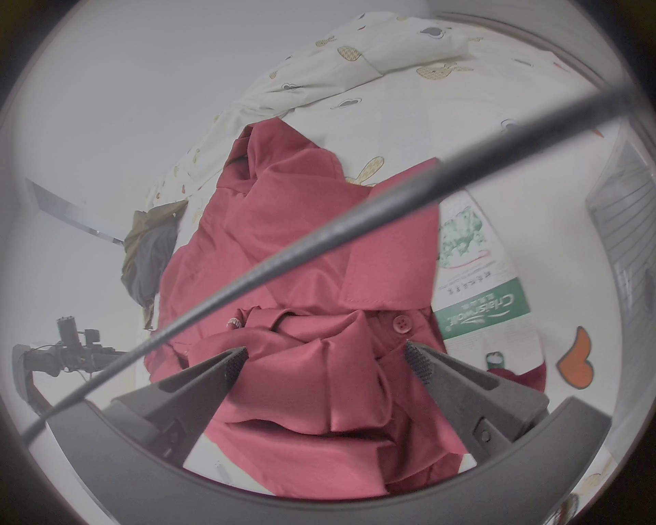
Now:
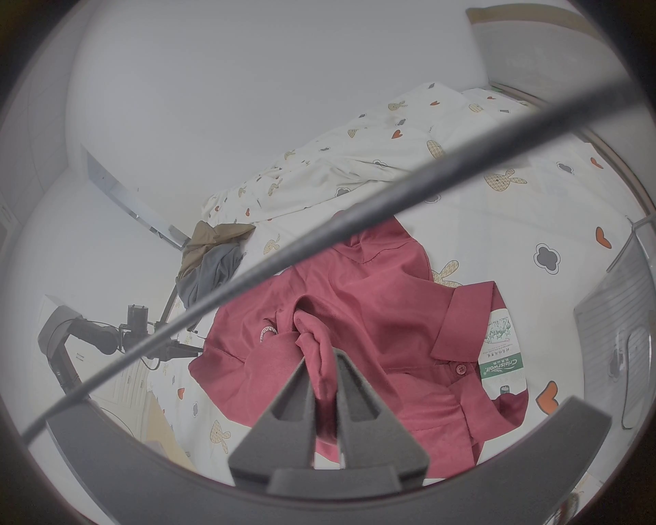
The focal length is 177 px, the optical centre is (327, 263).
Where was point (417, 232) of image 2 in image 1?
[329, 141]
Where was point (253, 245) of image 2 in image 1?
[186, 220]
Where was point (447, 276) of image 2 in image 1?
[367, 179]
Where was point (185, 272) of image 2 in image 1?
[126, 268]
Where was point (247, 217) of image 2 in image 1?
[183, 194]
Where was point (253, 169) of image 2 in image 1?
[187, 144]
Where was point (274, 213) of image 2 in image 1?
[202, 181]
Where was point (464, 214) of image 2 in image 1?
[390, 107]
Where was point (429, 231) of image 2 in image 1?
[344, 135]
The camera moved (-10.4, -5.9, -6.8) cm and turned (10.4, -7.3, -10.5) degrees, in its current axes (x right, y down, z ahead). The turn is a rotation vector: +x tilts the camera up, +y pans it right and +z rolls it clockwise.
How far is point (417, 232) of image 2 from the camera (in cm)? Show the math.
Same point in image 1: (329, 141)
Lens distortion: too large to triangulate
Estimated depth: about 29.0 cm
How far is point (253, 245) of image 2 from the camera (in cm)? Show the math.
Same point in image 1: (186, 220)
Lens distortion: too large to triangulate
Estimated depth: about 63.2 cm
